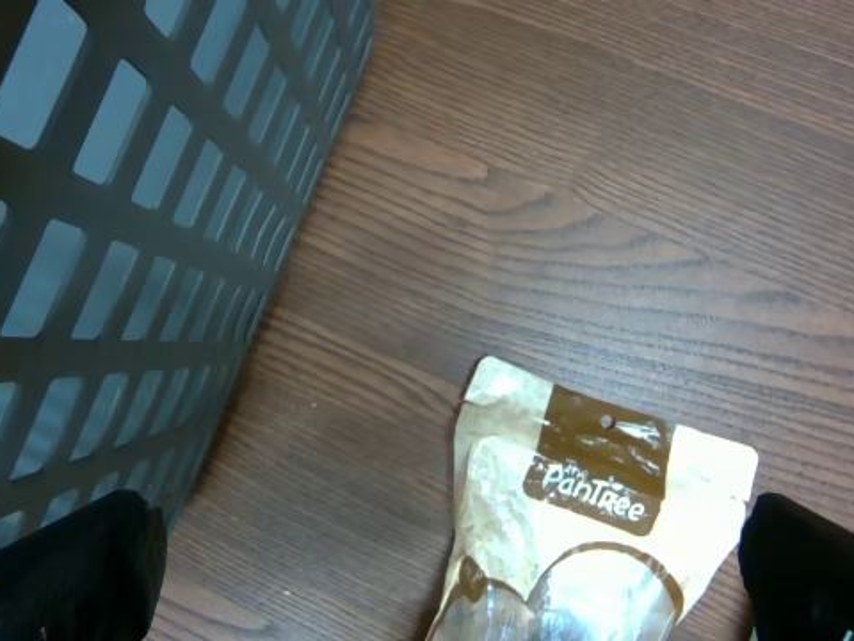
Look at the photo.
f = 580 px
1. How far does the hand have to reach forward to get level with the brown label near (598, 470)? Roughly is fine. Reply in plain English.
Looking down the gripper's axis, the fingertips are behind the brown label near (598, 470) by 166 millimeters.
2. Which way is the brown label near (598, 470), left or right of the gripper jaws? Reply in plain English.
Aligning the TCP with the brown label near (598, 470) requires a shift to the right.
